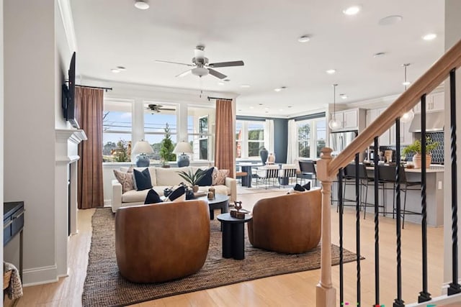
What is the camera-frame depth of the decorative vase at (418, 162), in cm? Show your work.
Opposite edges: (412, 161), (431, 161)
Physical size parallel to the image plane: about 31.3 cm
Apparent size = 431 - 412 = 19 px
Focal length: about 290 px
Distance = focal length * physical size / apparent size = 290 * 31.3 / 19 = 477.7 cm
